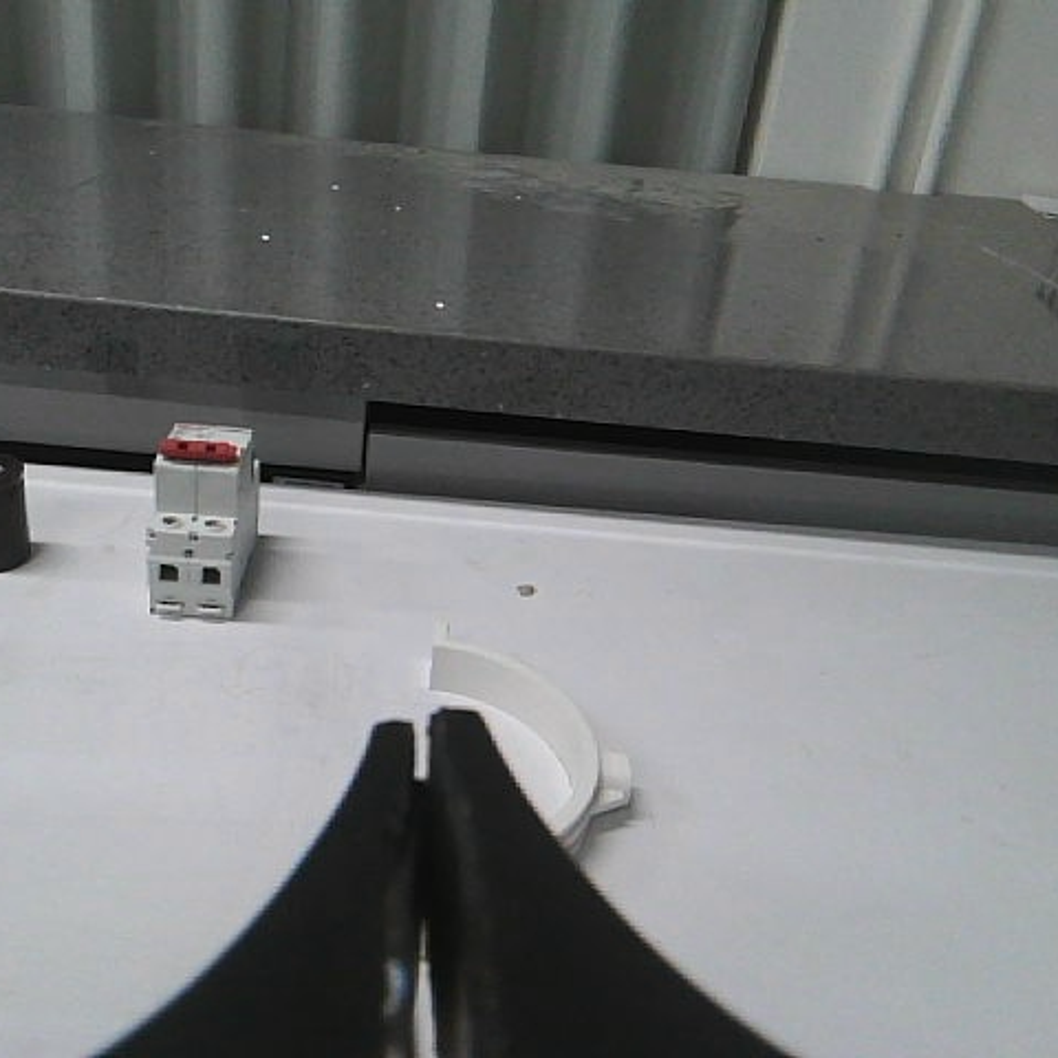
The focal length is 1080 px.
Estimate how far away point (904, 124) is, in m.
1.068
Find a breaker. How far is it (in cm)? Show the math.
Position in the image: (203, 468)
Edges: (197, 615), (206, 426)
Span in the image = √((206 − 197)² + (615 − 426)²) = 189 px
Real span ≈ 8.2 cm
Distance = focal length × real span / span in the image = 1080 × 8.2 / 189 = 46.9 cm
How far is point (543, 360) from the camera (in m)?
0.541
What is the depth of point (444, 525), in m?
0.566
